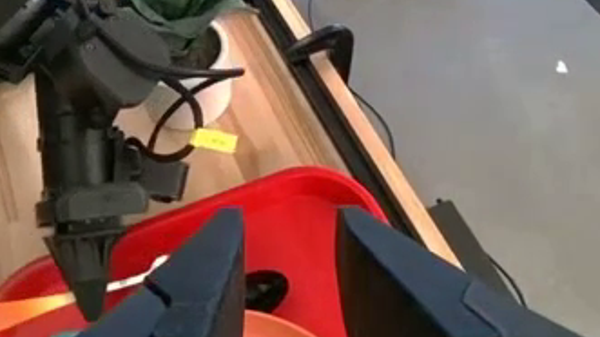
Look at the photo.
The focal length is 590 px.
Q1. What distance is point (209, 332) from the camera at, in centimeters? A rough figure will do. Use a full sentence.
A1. Seen from the camera, point (209, 332) lies at a depth of 6cm.

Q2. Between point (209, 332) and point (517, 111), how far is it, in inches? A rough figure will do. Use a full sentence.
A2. The vector from point (517, 111) to point (209, 332) has a length of 69in.

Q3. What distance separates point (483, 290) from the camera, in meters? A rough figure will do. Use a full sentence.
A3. Looking through the camera, point (483, 290) is about 0.08m away.

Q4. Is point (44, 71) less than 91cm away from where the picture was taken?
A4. yes

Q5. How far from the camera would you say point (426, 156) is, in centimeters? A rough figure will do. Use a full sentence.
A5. Seen from the camera, point (426, 156) lies at a depth of 161cm.

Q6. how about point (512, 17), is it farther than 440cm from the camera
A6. no

